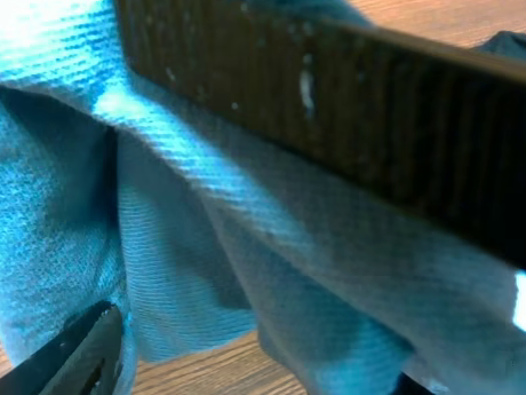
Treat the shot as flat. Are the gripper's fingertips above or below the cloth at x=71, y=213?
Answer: Below
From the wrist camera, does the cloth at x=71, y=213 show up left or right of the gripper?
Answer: Left
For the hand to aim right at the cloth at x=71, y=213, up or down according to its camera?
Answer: Up
